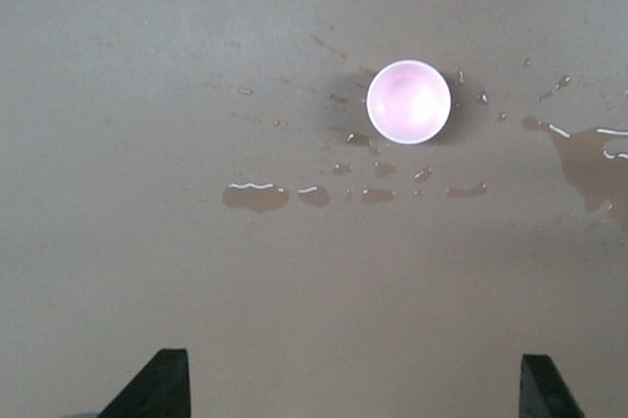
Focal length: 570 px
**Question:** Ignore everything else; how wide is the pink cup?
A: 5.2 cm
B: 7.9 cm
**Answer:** B

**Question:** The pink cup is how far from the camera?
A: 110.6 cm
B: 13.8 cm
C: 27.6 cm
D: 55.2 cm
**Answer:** D

